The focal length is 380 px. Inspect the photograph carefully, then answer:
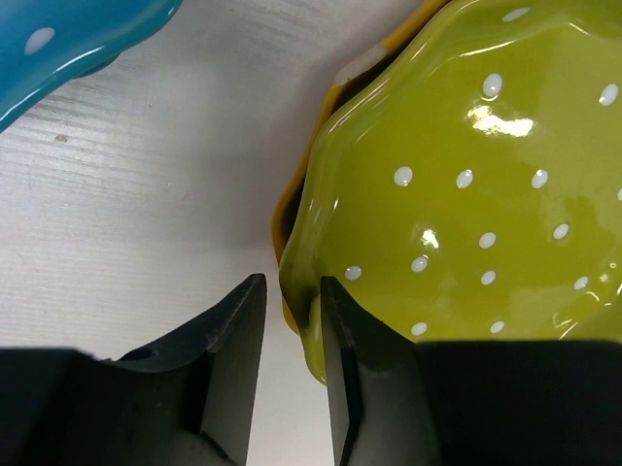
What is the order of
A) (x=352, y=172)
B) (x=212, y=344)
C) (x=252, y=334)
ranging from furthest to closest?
(x=352, y=172) → (x=252, y=334) → (x=212, y=344)

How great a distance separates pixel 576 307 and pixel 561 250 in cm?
4.2

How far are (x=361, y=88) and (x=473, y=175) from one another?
2.21 inches

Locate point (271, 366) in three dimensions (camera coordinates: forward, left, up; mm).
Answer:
(210, 20, -70)

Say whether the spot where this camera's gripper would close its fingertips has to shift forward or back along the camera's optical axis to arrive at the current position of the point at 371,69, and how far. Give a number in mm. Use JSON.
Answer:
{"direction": "back", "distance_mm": 31}

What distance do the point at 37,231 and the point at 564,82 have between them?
7.89 inches

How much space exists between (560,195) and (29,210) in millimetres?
208

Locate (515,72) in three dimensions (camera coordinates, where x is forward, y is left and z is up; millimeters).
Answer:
(128, -71, 57)

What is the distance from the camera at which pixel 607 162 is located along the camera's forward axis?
0.503 feet

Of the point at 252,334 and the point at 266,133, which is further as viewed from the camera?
the point at 266,133

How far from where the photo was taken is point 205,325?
3.64 inches

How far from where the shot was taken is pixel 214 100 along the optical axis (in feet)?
0.44

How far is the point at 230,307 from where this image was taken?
4.20 inches

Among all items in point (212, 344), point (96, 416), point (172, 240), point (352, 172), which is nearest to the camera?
point (96, 416)

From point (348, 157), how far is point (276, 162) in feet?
0.11

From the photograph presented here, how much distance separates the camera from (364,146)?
5.11 inches

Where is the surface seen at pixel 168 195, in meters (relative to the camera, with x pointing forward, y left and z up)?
(0.147, 0.054, 0.017)

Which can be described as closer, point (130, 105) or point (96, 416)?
point (96, 416)

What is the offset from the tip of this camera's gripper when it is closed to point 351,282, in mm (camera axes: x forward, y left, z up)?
(5, -23, -1)

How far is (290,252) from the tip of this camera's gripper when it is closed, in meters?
0.02

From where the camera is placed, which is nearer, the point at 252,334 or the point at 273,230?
the point at 252,334

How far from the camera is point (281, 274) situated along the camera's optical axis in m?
0.14

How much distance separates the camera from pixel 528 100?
13.4 centimetres

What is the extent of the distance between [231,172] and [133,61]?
0.05 metres

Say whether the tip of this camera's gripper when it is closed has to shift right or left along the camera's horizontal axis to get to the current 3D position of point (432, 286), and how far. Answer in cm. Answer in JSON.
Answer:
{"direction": "right", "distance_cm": 6.0}

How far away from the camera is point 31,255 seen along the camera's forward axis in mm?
146

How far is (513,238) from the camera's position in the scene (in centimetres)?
16.1
